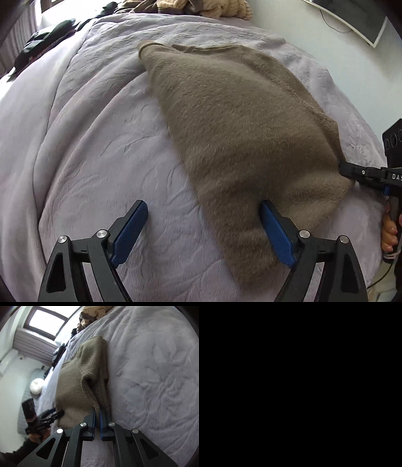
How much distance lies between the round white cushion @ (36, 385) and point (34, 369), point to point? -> Approx. 27.1 in.
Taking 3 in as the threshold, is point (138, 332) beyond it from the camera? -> Yes.
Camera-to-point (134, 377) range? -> Approx. 3.5 in.
